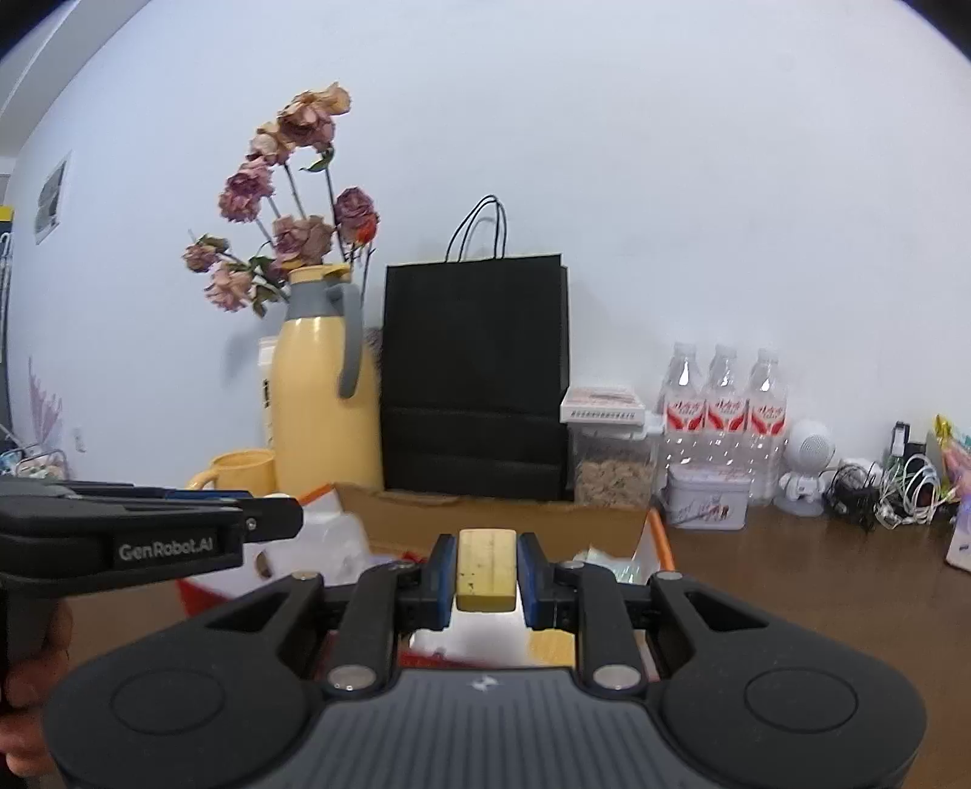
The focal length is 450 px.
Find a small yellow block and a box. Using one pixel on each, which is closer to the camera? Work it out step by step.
Small yellow block: pixel (487, 551), depth ~ 11.6 cm
Box: pixel (703, 497), depth ~ 50.6 cm
Compare the depths: 11.6 < 50.6
Closer: small yellow block
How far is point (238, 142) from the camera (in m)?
0.739
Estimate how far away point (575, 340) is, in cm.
64.9
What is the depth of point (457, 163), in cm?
63.7
